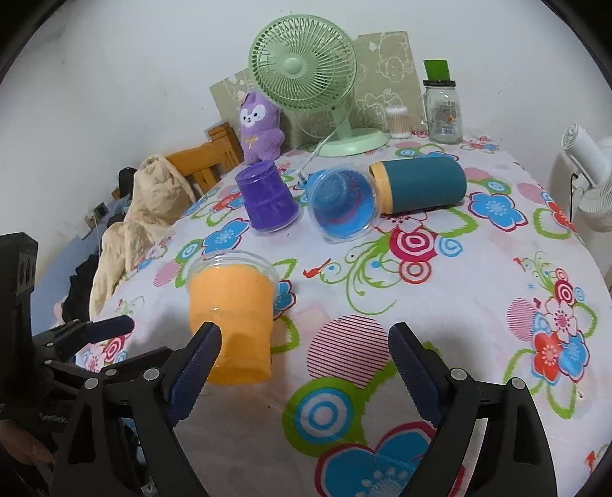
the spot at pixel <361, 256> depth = 221 mm
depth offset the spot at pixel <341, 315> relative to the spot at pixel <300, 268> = -55 mm
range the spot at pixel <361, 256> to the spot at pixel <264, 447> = 182 mm
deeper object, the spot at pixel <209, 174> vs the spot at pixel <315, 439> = The spot at pixel <209, 174>
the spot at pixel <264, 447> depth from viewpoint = 116 mm
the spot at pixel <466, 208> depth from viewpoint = 224 mm
